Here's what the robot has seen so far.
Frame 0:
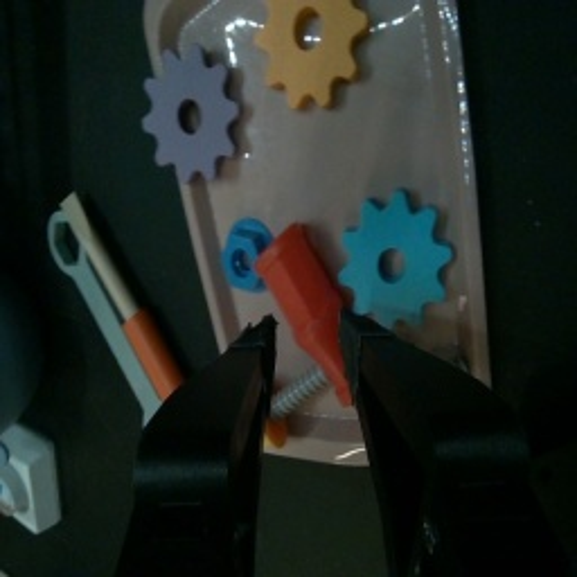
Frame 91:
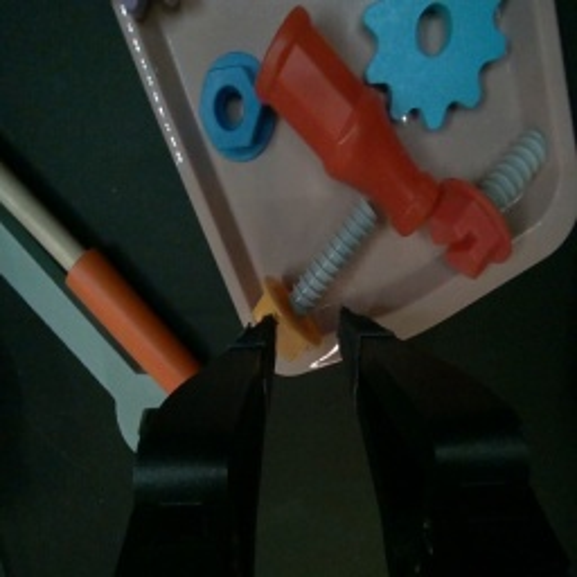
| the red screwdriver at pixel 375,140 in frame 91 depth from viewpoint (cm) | 11.5 |
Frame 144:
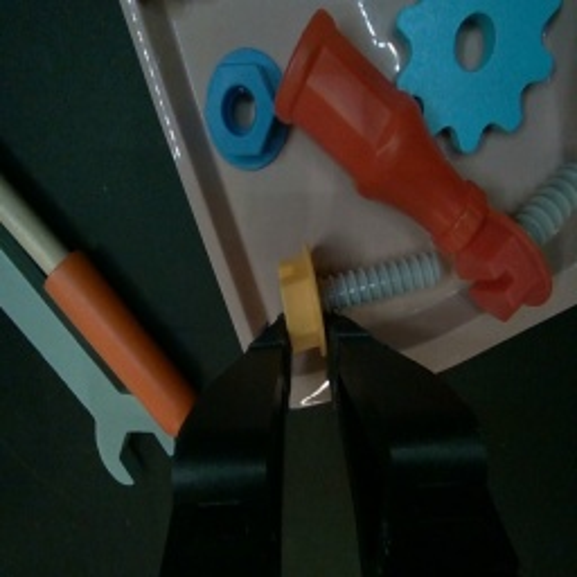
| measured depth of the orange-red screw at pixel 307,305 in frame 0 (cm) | 16.3 |
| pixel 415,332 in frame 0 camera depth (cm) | 16.5 |
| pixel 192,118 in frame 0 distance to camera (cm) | 18.1 |
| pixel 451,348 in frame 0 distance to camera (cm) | 16.1 |
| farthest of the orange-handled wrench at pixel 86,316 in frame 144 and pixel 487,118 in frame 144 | orange-handled wrench at pixel 86,316 in frame 144 |
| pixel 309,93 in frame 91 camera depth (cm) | 11.4 |
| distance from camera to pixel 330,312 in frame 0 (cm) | 16.5 |
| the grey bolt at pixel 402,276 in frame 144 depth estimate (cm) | 12.1 |
